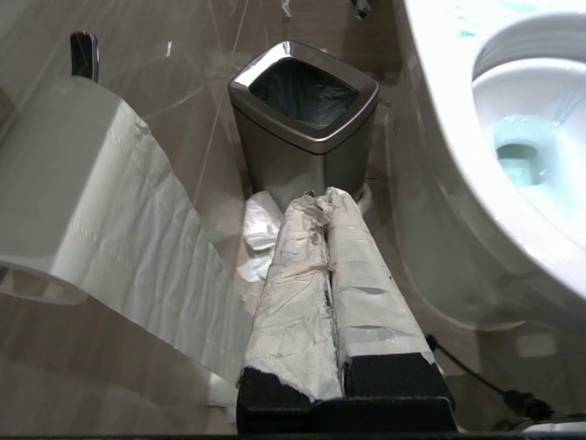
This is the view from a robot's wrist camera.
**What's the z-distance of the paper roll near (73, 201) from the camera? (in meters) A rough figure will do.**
0.17 m from the camera.

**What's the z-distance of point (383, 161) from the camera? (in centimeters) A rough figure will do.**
I'd estimate 97 cm.

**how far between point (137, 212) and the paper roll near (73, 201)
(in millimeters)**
I'd say 47 mm.

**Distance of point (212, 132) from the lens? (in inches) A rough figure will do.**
Somewhere near 26 in.

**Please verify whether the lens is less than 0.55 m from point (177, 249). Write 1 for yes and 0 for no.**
1

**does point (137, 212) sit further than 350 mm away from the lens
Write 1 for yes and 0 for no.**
0

